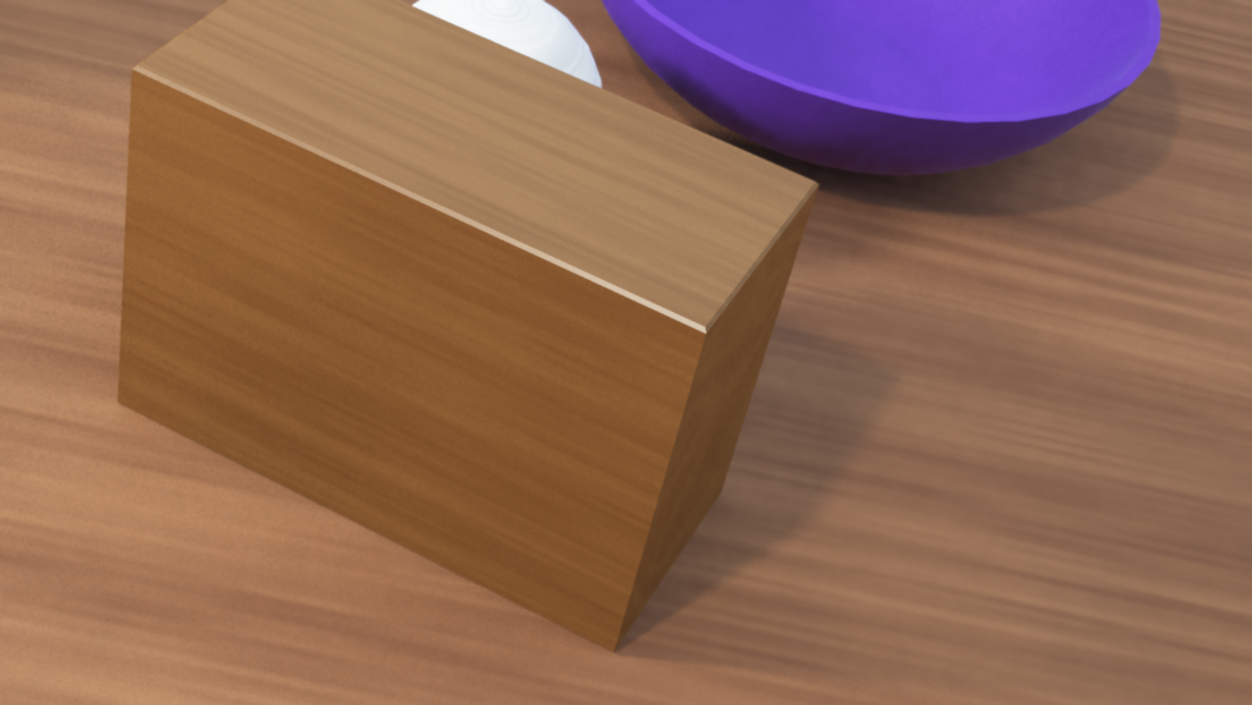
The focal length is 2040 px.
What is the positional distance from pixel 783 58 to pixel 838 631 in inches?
8.16

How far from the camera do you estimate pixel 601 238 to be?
14.12 inches

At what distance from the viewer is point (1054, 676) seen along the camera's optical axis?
1.373 ft

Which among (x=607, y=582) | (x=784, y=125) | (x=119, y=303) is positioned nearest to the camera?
(x=607, y=582)

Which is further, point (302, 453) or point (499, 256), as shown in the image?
point (302, 453)

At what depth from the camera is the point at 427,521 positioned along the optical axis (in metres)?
0.402

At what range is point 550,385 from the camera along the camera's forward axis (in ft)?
1.207

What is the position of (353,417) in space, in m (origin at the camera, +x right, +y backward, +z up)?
(-0.053, -0.395, -0.013)

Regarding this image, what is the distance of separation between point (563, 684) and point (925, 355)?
0.469 ft

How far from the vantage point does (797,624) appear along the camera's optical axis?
41.5 centimetres

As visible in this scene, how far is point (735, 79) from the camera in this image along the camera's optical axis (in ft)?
1.600

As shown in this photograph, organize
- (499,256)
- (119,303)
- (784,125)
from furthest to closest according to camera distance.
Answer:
(784,125), (119,303), (499,256)

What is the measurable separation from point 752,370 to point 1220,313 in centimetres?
17.5

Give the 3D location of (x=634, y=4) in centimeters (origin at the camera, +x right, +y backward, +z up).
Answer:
(0.2, -49.7, 8.5)

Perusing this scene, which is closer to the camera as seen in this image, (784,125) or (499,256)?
(499,256)

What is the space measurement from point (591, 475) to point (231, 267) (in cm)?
8.0

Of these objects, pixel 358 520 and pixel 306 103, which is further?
pixel 358 520

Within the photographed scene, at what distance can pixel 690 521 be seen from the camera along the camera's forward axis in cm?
41.8

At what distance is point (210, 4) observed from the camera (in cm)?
54.2

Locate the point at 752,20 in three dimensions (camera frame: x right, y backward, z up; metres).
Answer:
(0.036, -0.582, 0.095)

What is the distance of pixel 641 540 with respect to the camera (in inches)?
14.93

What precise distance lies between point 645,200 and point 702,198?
1.1cm

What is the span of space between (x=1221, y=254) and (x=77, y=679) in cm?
32.4
